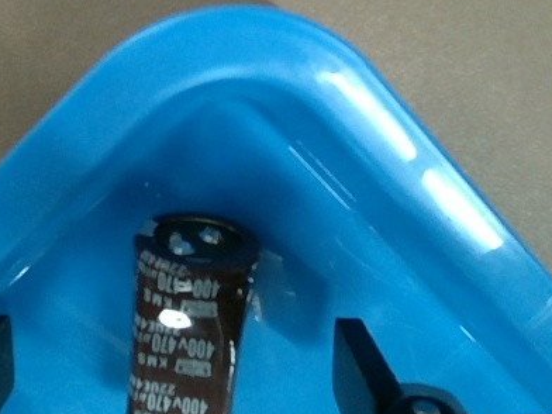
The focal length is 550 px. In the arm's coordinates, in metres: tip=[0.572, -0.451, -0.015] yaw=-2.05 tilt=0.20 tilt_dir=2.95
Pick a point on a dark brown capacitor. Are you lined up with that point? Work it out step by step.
Dark brown capacitor: at (186, 354)
Going straight down, the gripper lands at: (173, 347)
Error right in the picture ≈ 0.005 m
Error up in the picture ≈ 0.026 m
Picture right, in the arm's axes = (cos(yaw), sin(yaw)) = (cos(-2.05), sin(-2.05)) = (-0.461, -0.887)
Picture up, in the arm's axes = (-sin(yaw), cos(yaw)) = (0.887, -0.461)
Move = error right * picture right + error up * picture up = 0.005 * (-0.461, -0.887) + 0.026 * (0.887, -0.461) = (0.021, -0.016) m
Goal = tip + move = (0.572, -0.451) + (0.021, -0.016) = (0.593, -0.467) m
Length of the move = sqrt(0.021^2 + (-0.016)^2) = 0.026 m
Lined up (within 0.02 m)? 0.026 >= 0.02, so no
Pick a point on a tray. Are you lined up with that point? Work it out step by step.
Tray: at (314, 64)
Going straight down, the gripper lands at: (173, 347)
Error right in the picture ≈ 0.029 m
Error up in the picture ≈ 0.091 m
Picture right, in the arm's axes = (cos(yaw), sin(yaw)) = (cos(-2.05), sin(-2.05)) = (-0.461, -0.887)
Picture up, in the arm's axes = (-sin(yaw), cos(yaw)) = (0.887, -0.461)
Move = error right * picture right + error up * picture up = 0.029 * (-0.461, -0.887) + 0.091 * (0.887, -0.461) = (0.067, -0.068) m
Goal = tip + move = (0.572, -0.451) + (0.067, -0.068) = (0.639, -0.519) m
Length of the move = sqrt(0.067^2 + (-0.068)^2) = 0.095 m
Lined up (within 0.02 m)? 0.095 >= 0.02, so no
